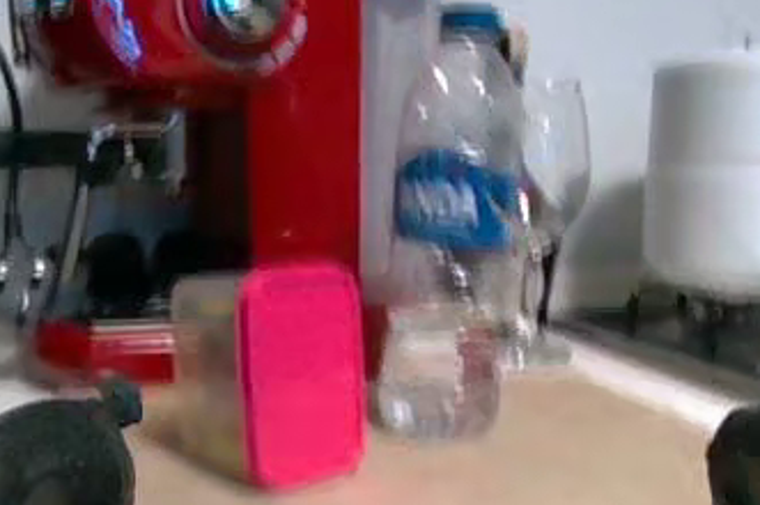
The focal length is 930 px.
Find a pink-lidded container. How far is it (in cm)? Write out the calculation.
Location: (269, 345)
Opposite edges: (264, 269), (275, 487)
Span in pixels = √((275 - 264)² + (487 - 269)²) = 218 px
True span ≈ 8.4 cm
Depth = focal length · true span / span in pixels = 930 · 8.4 / 218 = 35.8 cm
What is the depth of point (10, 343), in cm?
60.7
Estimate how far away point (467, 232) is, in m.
0.421
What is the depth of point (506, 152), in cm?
42.8
